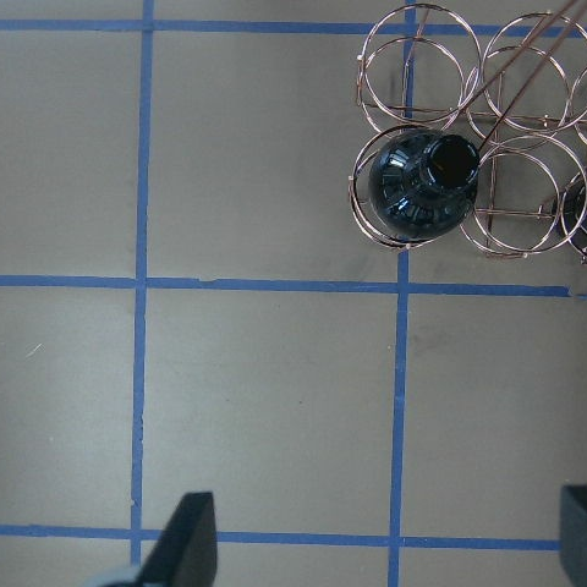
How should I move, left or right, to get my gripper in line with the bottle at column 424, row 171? Right
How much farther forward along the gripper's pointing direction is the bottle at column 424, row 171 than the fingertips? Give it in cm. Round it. Approximately 12 cm
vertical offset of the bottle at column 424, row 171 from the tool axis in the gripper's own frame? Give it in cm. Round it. Up 11 cm
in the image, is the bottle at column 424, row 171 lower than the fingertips No
